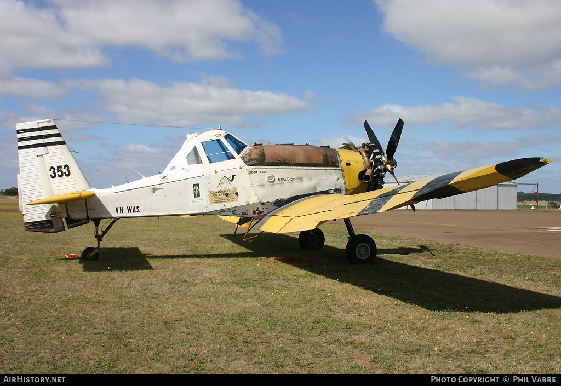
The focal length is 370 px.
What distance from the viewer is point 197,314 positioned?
5.80 metres

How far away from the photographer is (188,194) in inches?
411

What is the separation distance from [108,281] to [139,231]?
10899 mm

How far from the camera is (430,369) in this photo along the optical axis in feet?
13.1

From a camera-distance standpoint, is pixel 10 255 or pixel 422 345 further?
pixel 10 255

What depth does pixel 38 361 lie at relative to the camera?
4.10m

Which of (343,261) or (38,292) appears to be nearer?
(38,292)

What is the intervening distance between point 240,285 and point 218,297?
888 millimetres

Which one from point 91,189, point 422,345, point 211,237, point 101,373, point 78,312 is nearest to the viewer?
point 101,373

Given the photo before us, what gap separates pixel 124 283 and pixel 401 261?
23.1ft

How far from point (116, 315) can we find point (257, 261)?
16.5 feet

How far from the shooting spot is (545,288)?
7301 millimetres

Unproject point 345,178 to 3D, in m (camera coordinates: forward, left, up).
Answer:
(11.24, -2.01, 0.45)

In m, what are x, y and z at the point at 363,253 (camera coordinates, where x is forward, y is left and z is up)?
(9.79, -2.21, -1.61)

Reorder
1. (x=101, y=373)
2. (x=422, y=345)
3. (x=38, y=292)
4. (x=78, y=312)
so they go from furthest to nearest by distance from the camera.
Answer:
1. (x=38, y=292)
2. (x=78, y=312)
3. (x=422, y=345)
4. (x=101, y=373)

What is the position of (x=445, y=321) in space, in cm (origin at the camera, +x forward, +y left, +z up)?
(546, -245, -191)

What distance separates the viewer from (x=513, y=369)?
4.00 meters

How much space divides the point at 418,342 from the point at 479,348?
28.0 inches

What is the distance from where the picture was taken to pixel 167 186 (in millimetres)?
10328

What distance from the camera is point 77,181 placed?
987cm

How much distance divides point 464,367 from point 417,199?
3.04m

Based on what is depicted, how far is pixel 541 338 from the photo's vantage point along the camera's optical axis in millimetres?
4777

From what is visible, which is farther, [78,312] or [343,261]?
[343,261]
